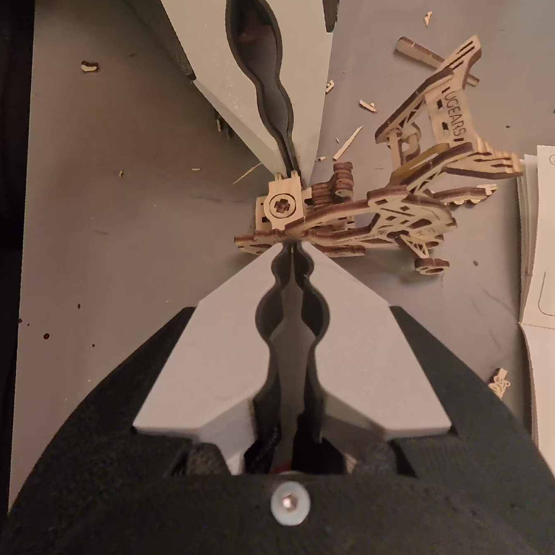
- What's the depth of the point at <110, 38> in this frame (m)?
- 0.22 m.
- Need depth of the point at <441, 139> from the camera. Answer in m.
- 0.11 m.
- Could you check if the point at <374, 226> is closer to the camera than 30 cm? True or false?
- True.
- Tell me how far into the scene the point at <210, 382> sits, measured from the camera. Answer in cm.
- 7 cm.
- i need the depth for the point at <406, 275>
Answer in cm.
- 16 cm.
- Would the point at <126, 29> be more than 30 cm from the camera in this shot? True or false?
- False.
